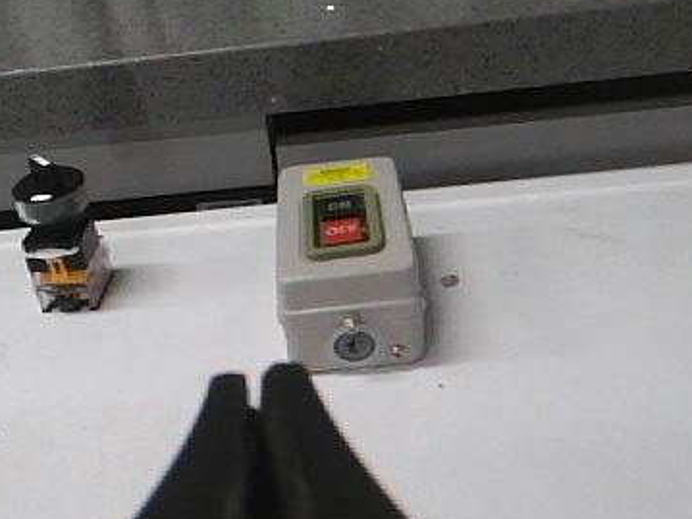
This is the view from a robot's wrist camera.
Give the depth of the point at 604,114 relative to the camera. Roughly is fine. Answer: 51 cm
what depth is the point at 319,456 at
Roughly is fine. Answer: 9 cm
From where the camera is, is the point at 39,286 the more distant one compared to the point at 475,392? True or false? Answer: true
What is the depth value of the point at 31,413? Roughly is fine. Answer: 40 cm
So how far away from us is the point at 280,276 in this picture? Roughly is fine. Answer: 38 cm
